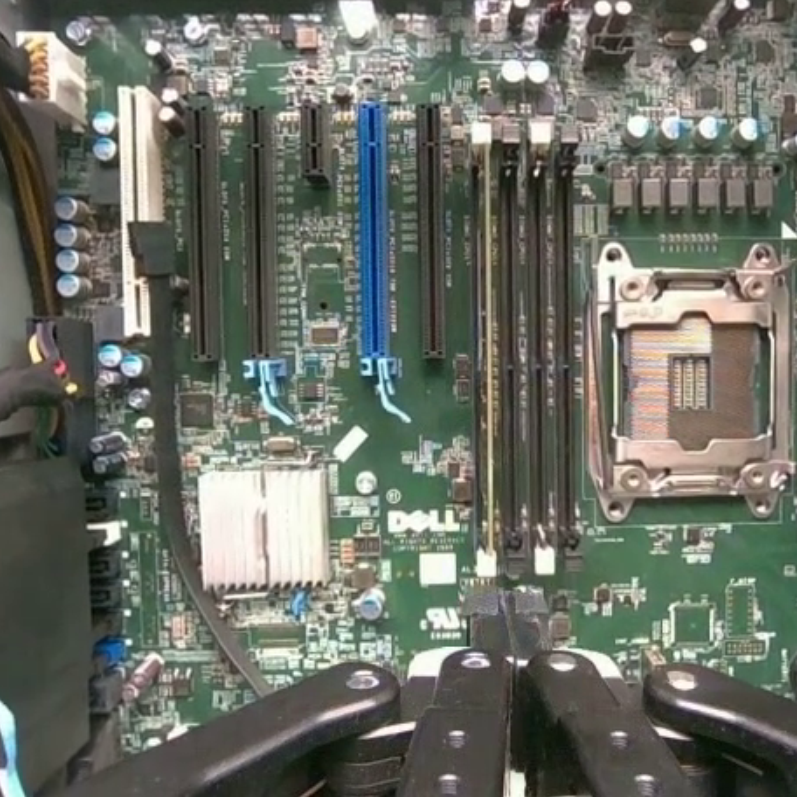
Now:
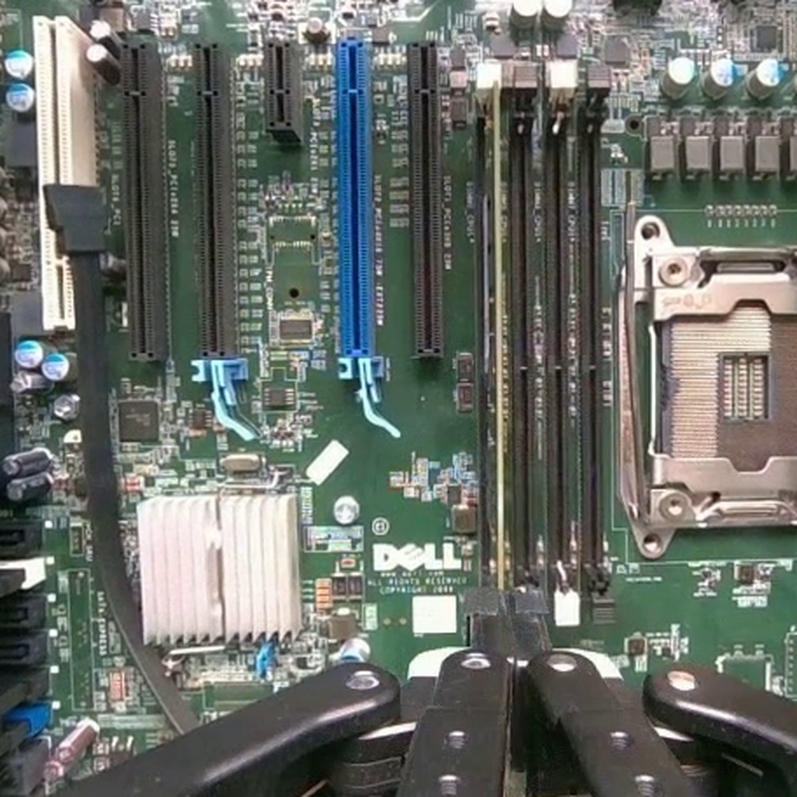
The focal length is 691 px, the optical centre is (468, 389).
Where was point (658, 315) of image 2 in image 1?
[619, 324]
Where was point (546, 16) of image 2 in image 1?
[528, 82]
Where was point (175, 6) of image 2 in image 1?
[227, 73]
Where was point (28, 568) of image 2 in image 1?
[109, 529]
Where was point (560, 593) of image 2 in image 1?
[539, 548]
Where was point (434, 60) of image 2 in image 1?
[437, 118]
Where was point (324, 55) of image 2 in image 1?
[348, 112]
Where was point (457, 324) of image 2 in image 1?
[456, 331]
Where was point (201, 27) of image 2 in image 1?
[248, 90]
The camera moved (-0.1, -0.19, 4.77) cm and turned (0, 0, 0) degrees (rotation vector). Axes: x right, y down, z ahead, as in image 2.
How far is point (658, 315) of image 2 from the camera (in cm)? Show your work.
Same point in image 1: (619, 324)
Lens distortion: small
With the camera's turn undone = (619, 324) rotated by (0, 0, 0) degrees = (619, 324)
Parallax in x = 619 − 658 = -39 px
Pixels from centre = 619 − 468 = 151 px
Depth = (focal length × move right − pixels from centre × move ahead) / parallax = (691 × (-0.1) − 151 × 4.77) / (-39) = (-69.1 − 720.27) / (-39) = -789.37 / (-39) = 20.2 cm
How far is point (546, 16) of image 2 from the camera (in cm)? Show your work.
Same point in image 1: (528, 82)
Lens distortion: small
With the camera's turn undone = (528, 82) rotated by (0, 0, 0) degrees = (528, 82)
Parallax in y = 82 − 16 = 66 px
Pixels from centre = 82 − 389 = -307 px
Depth = (focal length × move down − pixels from centre × move ahead) / parallax = (691 × (-0.19) − (-307) × 4.77) / 66 = (-131.29 − (-1464.39)) / 66 = 1333.1 / 66 = 20.2 cm
